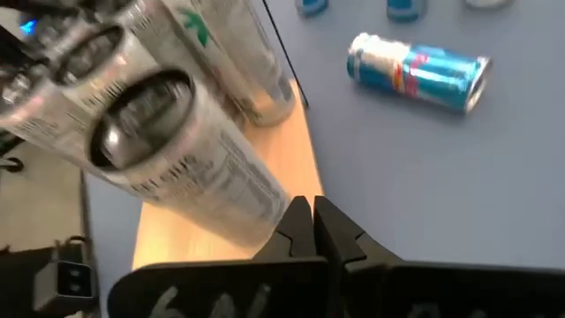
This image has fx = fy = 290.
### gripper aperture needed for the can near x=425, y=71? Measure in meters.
~0.050 meters

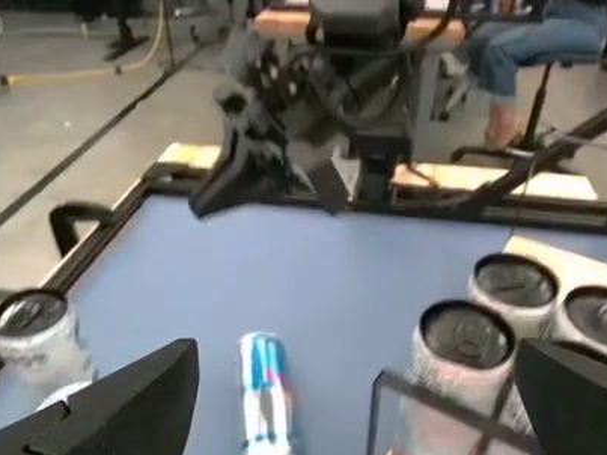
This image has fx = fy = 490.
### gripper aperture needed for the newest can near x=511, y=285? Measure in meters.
~0.052 meters

